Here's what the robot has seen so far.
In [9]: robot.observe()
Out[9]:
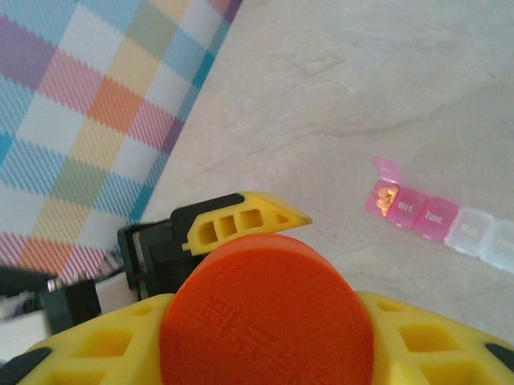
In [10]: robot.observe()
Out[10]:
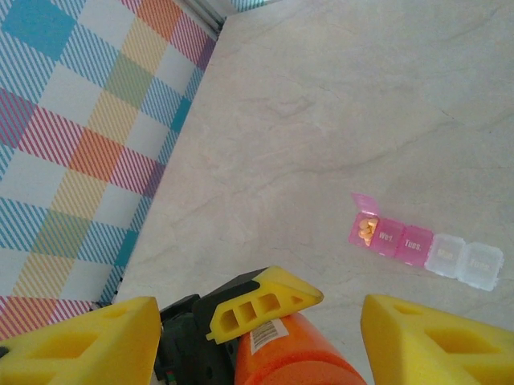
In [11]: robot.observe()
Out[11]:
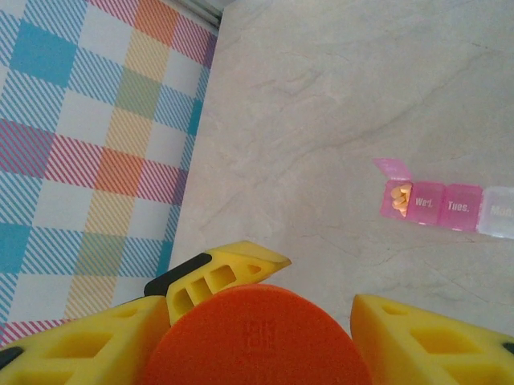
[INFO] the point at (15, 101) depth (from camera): 0.54 m
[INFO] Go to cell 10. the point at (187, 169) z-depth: 0.65 m
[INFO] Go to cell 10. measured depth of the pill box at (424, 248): 0.32 m
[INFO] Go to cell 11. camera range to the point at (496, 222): 0.25 m
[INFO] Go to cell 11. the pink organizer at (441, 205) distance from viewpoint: 0.28 m
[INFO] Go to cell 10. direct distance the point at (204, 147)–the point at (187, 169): 0.06 m
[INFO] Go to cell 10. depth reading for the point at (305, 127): 0.50 m
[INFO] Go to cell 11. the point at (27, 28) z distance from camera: 0.54 m
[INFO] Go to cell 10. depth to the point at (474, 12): 0.39 m
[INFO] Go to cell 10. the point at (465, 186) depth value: 0.34 m
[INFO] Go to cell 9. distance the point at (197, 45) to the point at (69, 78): 0.29 m
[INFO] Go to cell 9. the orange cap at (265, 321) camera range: 0.07 m
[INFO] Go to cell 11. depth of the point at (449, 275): 0.29 m
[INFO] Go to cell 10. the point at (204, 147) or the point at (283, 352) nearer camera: the point at (283, 352)
